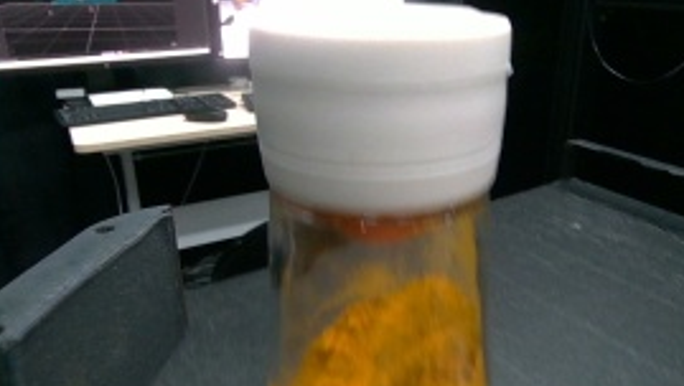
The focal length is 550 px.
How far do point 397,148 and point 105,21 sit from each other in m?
1.715

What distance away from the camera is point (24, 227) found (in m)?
1.818

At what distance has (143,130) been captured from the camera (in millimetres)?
1415

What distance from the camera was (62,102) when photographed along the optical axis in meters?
1.718

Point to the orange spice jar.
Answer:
(380,333)

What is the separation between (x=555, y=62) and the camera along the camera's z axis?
54.66 inches

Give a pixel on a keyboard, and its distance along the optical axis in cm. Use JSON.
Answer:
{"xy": [141, 107], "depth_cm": 157.2}

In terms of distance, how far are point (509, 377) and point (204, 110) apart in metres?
1.442

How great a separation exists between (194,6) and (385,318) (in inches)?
67.74

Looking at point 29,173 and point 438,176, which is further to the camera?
point 29,173

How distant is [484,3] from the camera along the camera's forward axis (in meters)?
1.639

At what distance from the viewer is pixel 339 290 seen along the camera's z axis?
0.118 m

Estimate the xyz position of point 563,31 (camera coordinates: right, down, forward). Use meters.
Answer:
(0.533, -0.389, 1.282)

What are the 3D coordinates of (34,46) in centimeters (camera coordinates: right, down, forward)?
(-83.2, -39.9, 158.2)

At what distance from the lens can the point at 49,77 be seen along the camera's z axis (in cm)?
171.7

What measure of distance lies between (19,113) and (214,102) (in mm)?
599

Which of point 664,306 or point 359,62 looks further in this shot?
point 664,306

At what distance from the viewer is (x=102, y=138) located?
1378mm

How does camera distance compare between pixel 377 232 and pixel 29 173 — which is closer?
pixel 377 232
